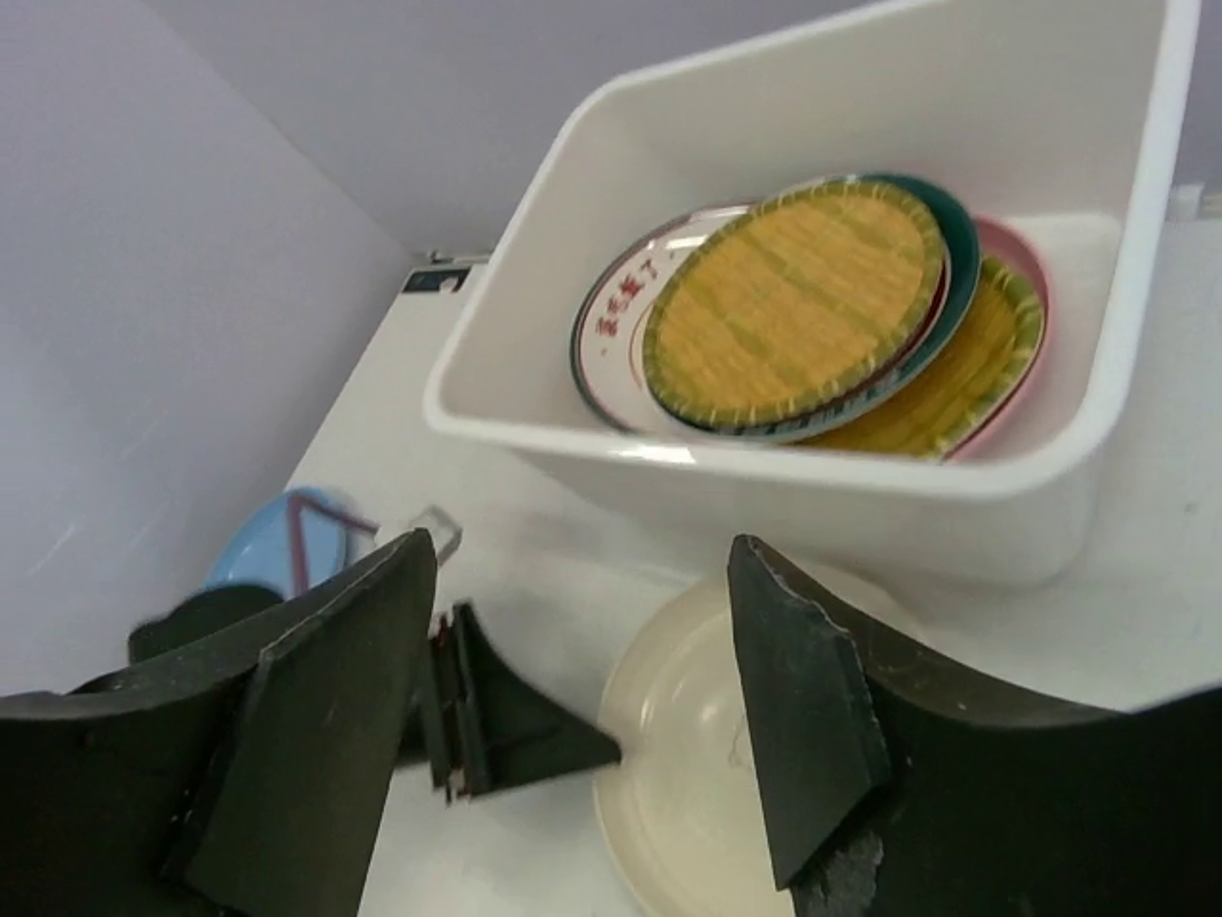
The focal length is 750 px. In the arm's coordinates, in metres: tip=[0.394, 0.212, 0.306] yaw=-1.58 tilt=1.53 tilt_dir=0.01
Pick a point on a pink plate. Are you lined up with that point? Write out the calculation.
Pink plate: pixel (1007, 243)
Going straight down, the gripper lands at: (863, 776)
Offset right in the image ~ 0.122 m
Offset up in the image ~ 0.243 m
Image right, in the arm's axes = (cos(yaw), sin(yaw)) = (cos(-1.58), sin(-1.58)) = (-0.009, -1.000)
Image up, in the arm's axes = (-sin(yaw), cos(yaw)) = (1.000, -0.009)
Move = offset right * image right + offset up * image up = 0.122 * (-0.009, -1.000) + 0.243 * (1.000, -0.009) = (0.242, -0.124) m
Target = tip + move = (0.394, 0.212) + (0.242, -0.124) = (0.636, 0.088) m
Distance to move = sqrt(0.242**2 + (-0.124)**2) = 0.272 m
Lined up (within 0.02 m)? 0.272 >= 0.02, so no
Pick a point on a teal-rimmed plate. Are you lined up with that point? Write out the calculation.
Teal-rimmed plate: pixel (955, 230)
Going straight down, the gripper lands at: (863, 776)
Offset right in the image ~ 0.102 m
Offset up in the image ~ 0.249 m
Image right, in the arm's axes = (cos(yaw), sin(yaw)) = (cos(-1.58), sin(-1.58)) = (-0.009, -1.000)
Image up, in the arm's axes = (-sin(yaw), cos(yaw)) = (1.000, -0.009)
Move = offset right * image right + offset up * image up = 0.102 * (-0.009, -1.000) + 0.249 * (1.000, -0.009) = (0.248, -0.104) m
Target = tip + move = (0.394, 0.212) + (0.248, -0.104) = (0.642, 0.108) m
Distance to move = sqrt(0.248**2 + (-0.104)**2) = 0.269 m
Lined up (within 0.02 m)? 0.269 >= 0.02, so no
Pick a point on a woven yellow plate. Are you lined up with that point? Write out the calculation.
Woven yellow plate: pixel (793, 297)
Going straight down, the gripper lands at: (863, 776)
Offset right in the image ~ 0.013 m, ignoring height (the point only appears left of the landing spot because of the viewpoint)
Offset up in the image ~ 0.260 m
Image right, in the arm's axes = (cos(yaw), sin(yaw)) = (cos(-1.58), sin(-1.58)) = (-0.009, -1.000)
Image up, in the arm's axes = (-sin(yaw), cos(yaw)) = (1.000, -0.009)
Move = offset right * image right + offset up * image up = 0.013 * (-0.009, -1.000) + 0.260 * (1.000, -0.009) = (0.260, -0.015) m
Target = tip + move = (0.394, 0.212) + (0.260, -0.015) = (0.654, 0.197) m
Distance to move = sqrt(0.260**2 + (-0.015)**2) = 0.260 m
Lined up (within 0.02 m)? 0.260 >= 0.02, so no
